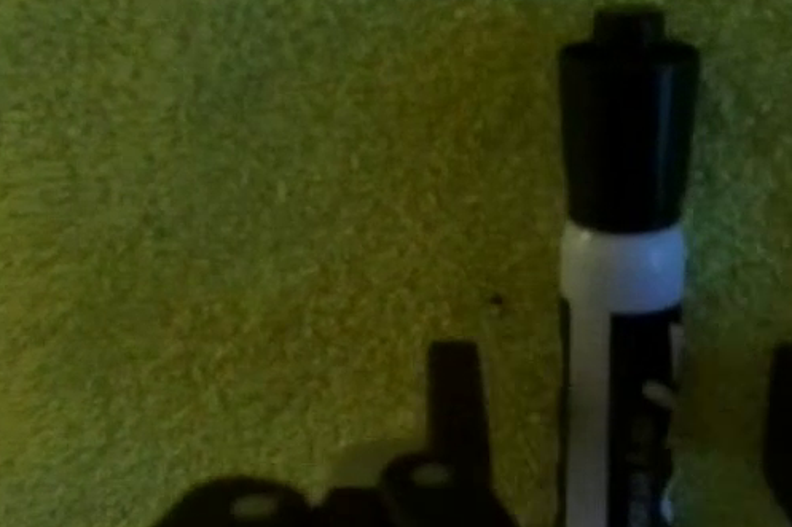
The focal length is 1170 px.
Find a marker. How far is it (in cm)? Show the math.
Location: (628, 69)
Edge pixels: (562, 331), (681, 332)
Size in the image = sqrt((681 - 562)^2 + (332 - 331)^2) = 119 px
True size ≈ 1.6 cm
Depth = focal length * true size / size in the image = 1170 * 1.6 / 119 = 15.7 cm
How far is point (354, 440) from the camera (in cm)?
19.6
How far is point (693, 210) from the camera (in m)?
0.165
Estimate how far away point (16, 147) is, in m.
0.196
